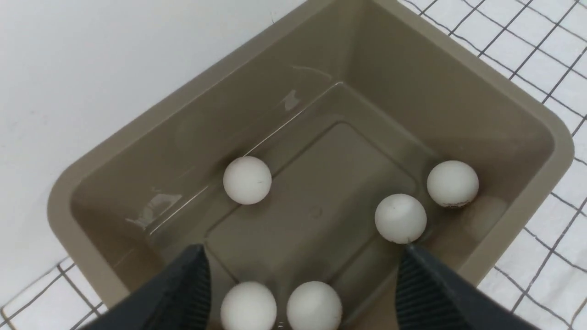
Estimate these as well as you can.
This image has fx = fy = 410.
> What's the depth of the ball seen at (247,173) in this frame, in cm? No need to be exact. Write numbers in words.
thirty-three centimetres
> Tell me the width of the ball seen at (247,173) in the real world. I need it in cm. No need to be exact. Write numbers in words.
four centimetres
